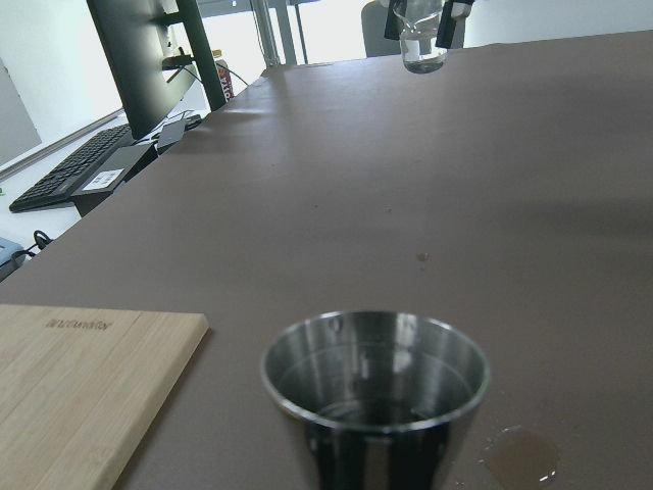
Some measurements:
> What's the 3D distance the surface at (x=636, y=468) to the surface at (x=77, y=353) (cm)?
Somewhere around 41.7 cm.
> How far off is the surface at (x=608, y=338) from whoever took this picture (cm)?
Estimated at 35.5 cm.
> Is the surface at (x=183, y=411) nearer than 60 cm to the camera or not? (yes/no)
Yes
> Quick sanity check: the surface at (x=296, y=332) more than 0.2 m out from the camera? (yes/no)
No
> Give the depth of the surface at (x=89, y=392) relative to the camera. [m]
Around 0.367 m.
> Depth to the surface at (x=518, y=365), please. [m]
It's about 0.346 m away.
